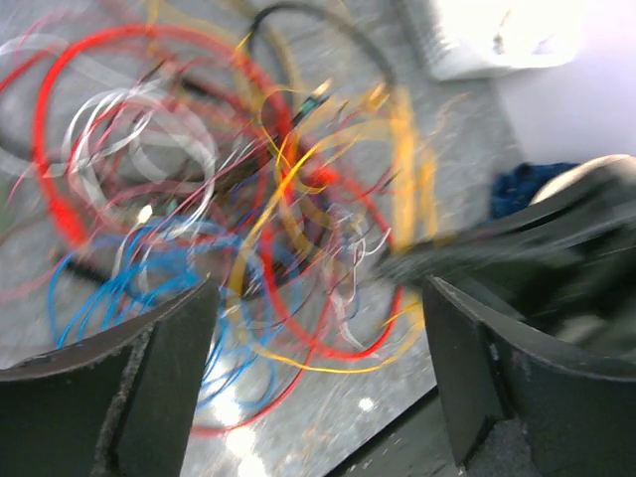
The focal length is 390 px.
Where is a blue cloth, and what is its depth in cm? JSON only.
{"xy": [515, 188], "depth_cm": 55.5}
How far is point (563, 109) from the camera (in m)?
0.622
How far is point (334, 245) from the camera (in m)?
0.402
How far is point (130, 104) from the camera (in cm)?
32.3
